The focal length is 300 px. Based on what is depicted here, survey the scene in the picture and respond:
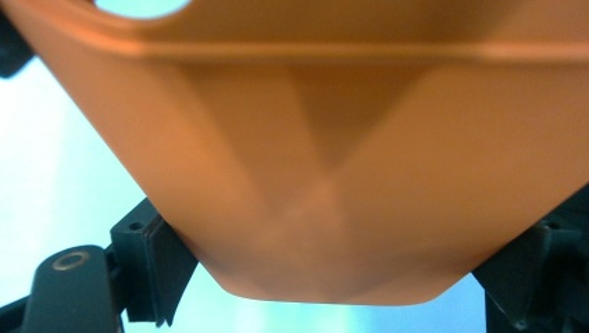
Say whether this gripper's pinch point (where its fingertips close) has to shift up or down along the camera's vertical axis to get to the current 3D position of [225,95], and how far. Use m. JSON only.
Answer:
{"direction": "up", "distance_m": 0.017}

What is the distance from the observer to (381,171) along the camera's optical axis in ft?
0.166

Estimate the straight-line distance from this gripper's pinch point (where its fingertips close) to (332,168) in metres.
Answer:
0.063

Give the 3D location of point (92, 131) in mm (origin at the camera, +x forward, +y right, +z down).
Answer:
(180, -122, -22)

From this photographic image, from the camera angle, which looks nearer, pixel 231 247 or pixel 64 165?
pixel 231 247

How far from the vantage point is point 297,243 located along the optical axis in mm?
73

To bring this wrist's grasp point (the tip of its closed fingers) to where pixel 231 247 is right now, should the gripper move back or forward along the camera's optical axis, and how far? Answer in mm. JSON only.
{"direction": "back", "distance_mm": 36}

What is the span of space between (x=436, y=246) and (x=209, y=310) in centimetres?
13.4

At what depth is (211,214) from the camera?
6.6cm

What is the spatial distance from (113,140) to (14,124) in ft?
0.647

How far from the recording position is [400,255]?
74 mm

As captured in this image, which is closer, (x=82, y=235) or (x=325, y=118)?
(x=325, y=118)

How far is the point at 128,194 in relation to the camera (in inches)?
6.83

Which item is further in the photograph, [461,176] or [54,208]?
[54,208]

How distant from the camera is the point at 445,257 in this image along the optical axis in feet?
0.241

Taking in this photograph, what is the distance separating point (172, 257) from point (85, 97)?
46 mm

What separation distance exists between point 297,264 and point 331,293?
24 mm

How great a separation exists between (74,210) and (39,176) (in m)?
0.031

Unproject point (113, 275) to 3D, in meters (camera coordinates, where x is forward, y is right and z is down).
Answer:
(0.066, -0.040, 0.024)

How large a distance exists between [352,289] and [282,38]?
0.082 metres

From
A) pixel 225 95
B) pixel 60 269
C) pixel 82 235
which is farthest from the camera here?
pixel 82 235

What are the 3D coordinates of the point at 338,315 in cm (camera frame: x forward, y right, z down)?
(15.6, 2.3, 7.7)

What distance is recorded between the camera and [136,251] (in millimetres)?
67

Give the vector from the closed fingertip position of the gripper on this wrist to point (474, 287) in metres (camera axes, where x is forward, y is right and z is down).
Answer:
(0.044, 0.085, 0.056)

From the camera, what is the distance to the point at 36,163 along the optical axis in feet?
0.592

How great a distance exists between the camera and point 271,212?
6.3 cm

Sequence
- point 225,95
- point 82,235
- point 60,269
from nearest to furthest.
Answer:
point 225,95 < point 60,269 < point 82,235
